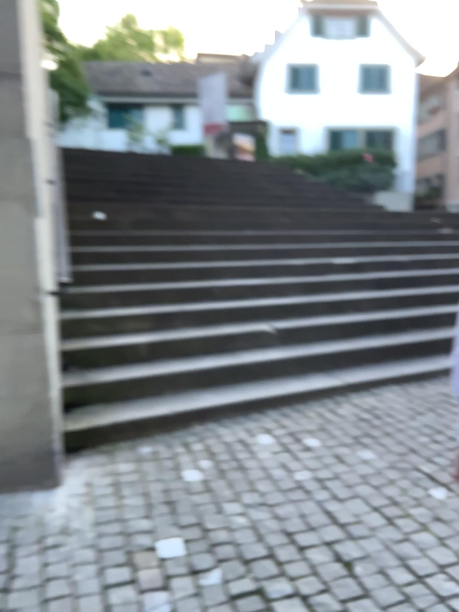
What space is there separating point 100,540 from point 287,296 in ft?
10.4

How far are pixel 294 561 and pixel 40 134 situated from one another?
2.12 metres

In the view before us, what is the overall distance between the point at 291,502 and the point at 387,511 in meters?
0.42

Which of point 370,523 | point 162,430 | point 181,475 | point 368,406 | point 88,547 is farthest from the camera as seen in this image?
point 368,406

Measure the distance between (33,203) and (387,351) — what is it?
314cm

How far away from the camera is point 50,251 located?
96.7 inches

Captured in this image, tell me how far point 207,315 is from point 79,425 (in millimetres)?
1610

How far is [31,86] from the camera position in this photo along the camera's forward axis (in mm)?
2322

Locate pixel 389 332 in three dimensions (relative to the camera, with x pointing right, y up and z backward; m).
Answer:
(1.45, -0.30, -4.67)

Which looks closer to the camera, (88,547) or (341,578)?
(341,578)

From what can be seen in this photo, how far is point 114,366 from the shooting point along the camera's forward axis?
11.5 feet

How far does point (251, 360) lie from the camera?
3.90m

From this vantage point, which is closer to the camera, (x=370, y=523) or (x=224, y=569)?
(x=224, y=569)

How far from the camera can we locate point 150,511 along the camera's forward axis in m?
2.29

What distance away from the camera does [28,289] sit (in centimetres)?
240

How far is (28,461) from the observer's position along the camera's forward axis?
2463 millimetres

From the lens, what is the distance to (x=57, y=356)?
8.30 feet

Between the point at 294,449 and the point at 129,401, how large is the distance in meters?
1.07

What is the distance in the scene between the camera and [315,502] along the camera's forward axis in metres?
2.37

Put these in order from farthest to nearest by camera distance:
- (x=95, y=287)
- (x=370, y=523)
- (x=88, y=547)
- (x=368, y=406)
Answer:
(x=95, y=287) → (x=368, y=406) → (x=370, y=523) → (x=88, y=547)

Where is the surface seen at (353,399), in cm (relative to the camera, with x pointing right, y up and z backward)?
(88, -70, -365)

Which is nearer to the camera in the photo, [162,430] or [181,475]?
[181,475]

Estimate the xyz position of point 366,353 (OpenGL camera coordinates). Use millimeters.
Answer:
(1136, -452, -4289)
